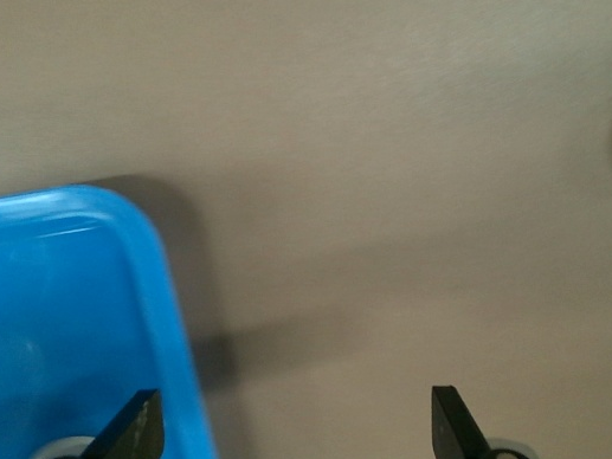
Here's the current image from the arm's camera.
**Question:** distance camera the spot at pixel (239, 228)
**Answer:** 24.9 centimetres.

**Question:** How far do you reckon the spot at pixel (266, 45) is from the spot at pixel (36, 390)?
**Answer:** 22.2 centimetres.

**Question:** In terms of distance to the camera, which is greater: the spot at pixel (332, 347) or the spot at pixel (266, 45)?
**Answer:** The spot at pixel (332, 347).

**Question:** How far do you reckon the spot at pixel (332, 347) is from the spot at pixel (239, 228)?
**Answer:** 8.8 centimetres.

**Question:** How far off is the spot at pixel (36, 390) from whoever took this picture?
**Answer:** 25.4 centimetres.

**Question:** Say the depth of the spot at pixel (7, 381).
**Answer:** 25.1 centimetres.

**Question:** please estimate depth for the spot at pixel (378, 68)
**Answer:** 23.7 centimetres.

